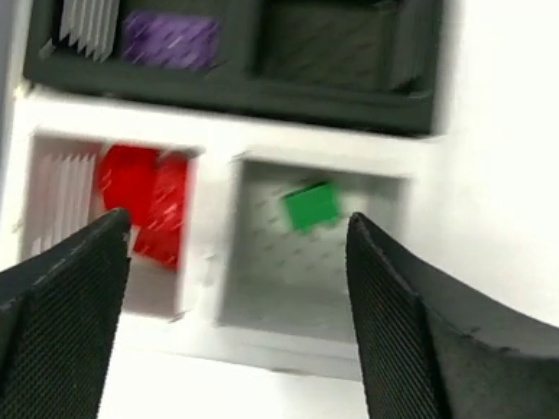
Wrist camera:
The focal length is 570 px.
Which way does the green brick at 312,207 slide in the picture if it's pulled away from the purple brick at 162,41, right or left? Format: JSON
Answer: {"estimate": "right"}
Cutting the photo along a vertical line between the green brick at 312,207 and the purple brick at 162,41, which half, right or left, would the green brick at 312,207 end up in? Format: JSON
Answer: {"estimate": "right"}
